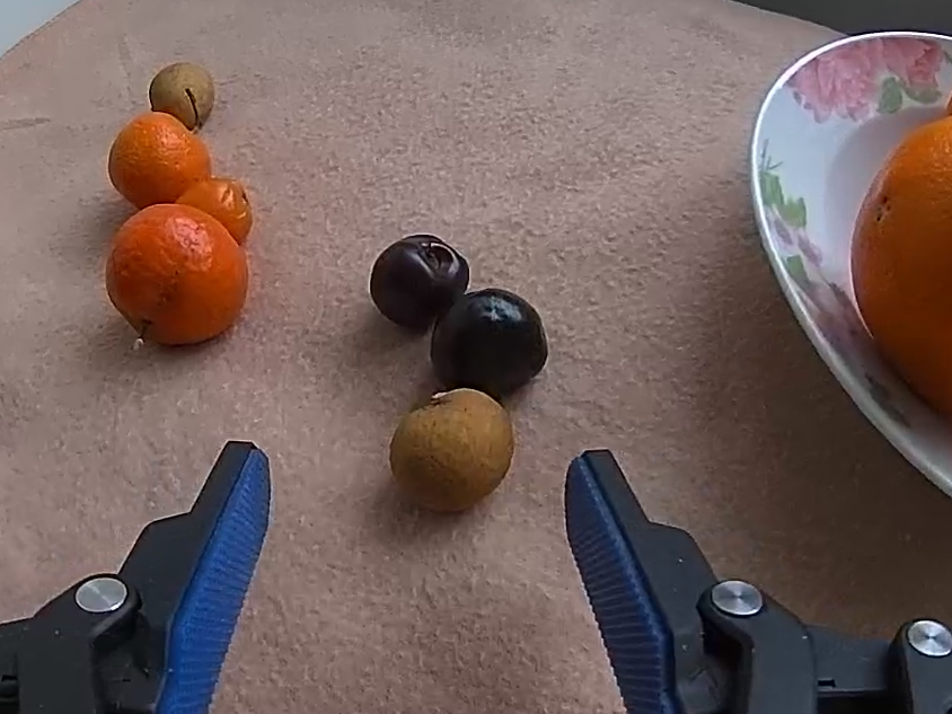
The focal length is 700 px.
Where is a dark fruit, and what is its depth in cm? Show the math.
Location: (491, 344)
Endpoints: (434, 330), (547, 354)
Size in pixels = sqrt((547 - 434)**2 + (354 - 330)**2) = 116 px
True size ~ 2.7 cm
Distance = focal length * true size / size in pixels = 700 * 2.7 / 116 = 16.3 cm
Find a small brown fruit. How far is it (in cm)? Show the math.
Location: (452, 447)
Endpoints: (401, 486), (507, 415)
Size in pixels = sqrt((507 - 401)**2 + (486 - 415)**2) = 128 px
True size ~ 2.7 cm
Distance = focal length * true size / size in pixels = 700 * 2.7 / 128 = 14.8 cm
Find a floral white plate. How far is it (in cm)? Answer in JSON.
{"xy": [854, 100], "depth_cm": 17.7}
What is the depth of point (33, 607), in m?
0.14
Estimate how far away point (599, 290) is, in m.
0.18
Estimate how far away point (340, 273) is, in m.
0.20
